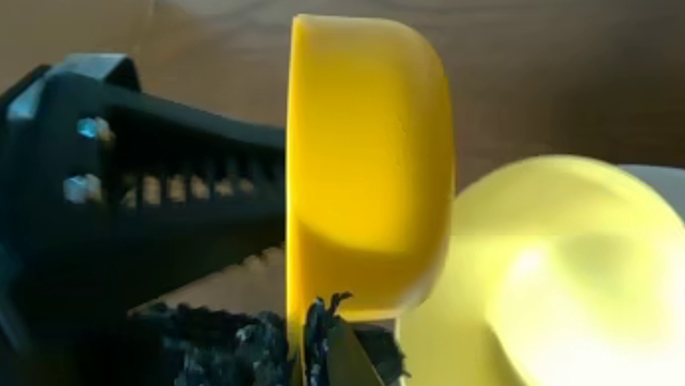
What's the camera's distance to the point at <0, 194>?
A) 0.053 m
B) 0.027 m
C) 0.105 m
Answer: C) 0.105 m
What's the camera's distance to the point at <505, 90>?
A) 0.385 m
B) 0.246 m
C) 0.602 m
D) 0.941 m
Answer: A) 0.385 m
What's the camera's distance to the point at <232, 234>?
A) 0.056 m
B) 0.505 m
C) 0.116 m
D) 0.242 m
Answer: C) 0.116 m
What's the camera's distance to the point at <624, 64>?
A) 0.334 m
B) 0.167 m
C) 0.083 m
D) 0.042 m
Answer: A) 0.334 m
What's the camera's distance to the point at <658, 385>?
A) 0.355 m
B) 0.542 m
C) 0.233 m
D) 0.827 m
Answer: C) 0.233 m
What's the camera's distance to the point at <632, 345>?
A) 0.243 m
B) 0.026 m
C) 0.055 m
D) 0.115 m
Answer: A) 0.243 m
